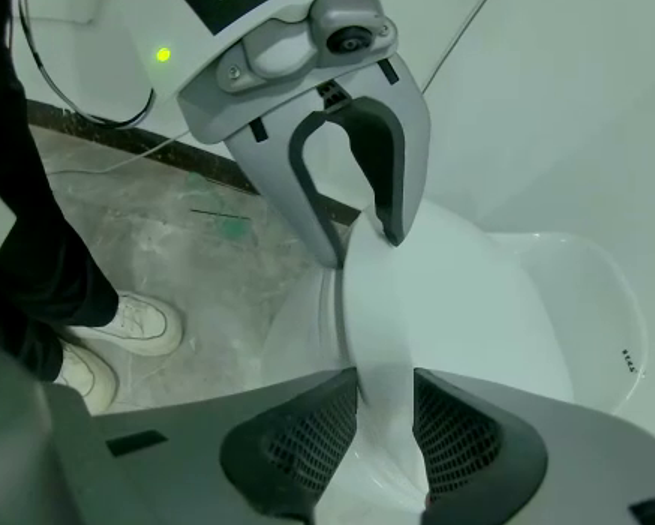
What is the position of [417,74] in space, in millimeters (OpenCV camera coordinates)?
(178, -431, 396)

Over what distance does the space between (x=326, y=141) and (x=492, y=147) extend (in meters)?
0.50

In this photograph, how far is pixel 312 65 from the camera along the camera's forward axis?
83 mm

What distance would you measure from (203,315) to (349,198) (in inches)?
21.06

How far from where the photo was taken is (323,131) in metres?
0.55

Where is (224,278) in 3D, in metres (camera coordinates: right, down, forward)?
(-0.245, 0.036, 0.538)

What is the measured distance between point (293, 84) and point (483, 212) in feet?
3.09

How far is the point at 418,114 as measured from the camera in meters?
0.10

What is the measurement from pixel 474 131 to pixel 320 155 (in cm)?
44.7

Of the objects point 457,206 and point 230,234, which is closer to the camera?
point 230,234

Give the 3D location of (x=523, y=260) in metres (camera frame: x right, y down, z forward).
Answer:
(0.384, -0.004, 0.340)

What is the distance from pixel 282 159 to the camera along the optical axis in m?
0.11

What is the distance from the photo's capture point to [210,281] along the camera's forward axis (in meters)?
0.52

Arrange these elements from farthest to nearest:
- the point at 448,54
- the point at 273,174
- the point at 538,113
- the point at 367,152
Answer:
1. the point at 538,113
2. the point at 448,54
3. the point at 367,152
4. the point at 273,174

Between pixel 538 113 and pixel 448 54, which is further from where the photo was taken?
pixel 538 113

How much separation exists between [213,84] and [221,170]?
2.016 ft

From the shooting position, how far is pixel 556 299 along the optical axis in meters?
0.30

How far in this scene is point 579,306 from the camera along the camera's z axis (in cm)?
26.5

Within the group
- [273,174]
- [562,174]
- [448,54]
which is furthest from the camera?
[562,174]

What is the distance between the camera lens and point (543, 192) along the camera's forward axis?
1.888ft

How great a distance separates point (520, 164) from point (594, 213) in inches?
12.22

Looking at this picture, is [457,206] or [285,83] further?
[457,206]

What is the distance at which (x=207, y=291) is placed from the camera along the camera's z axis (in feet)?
1.66
